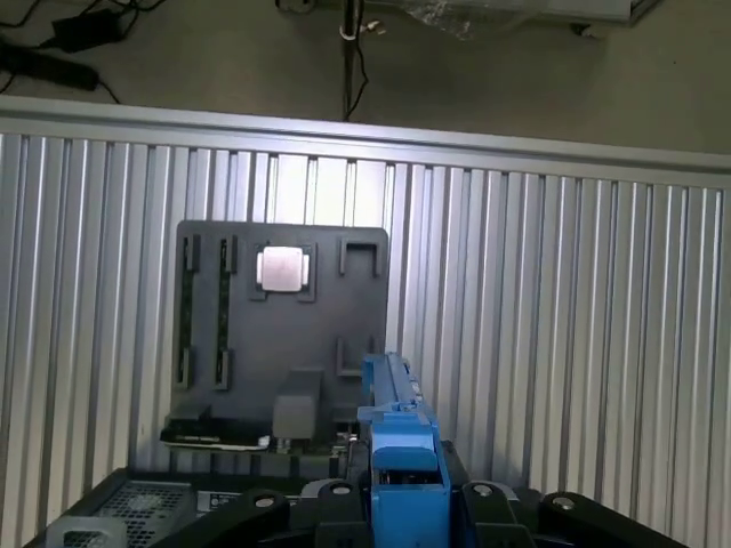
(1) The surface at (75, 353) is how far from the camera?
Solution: Close to 43.3 cm.
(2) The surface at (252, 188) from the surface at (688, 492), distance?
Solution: Approximately 55.6 cm.
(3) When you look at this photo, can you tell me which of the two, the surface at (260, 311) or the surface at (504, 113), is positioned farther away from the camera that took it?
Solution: The surface at (504, 113) is further away.
